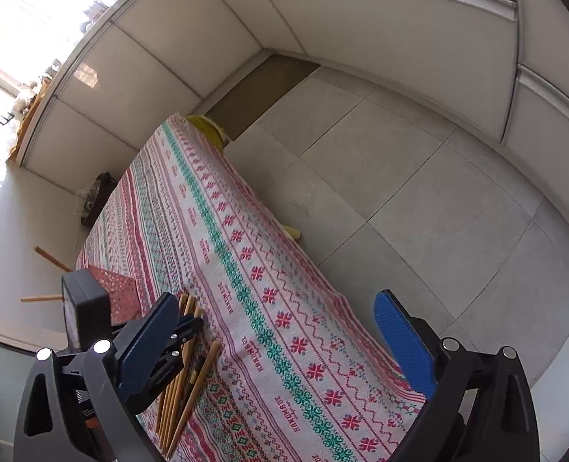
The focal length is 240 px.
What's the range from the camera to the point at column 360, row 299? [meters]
0.495 m, roughly.
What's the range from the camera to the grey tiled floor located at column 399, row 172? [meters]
0.534 m, roughly.
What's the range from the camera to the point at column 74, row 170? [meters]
0.843 m, roughly.
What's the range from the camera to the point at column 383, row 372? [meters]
0.185 m, roughly.
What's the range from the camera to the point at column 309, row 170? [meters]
0.670 m, roughly.
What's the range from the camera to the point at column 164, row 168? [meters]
0.448 m, roughly.
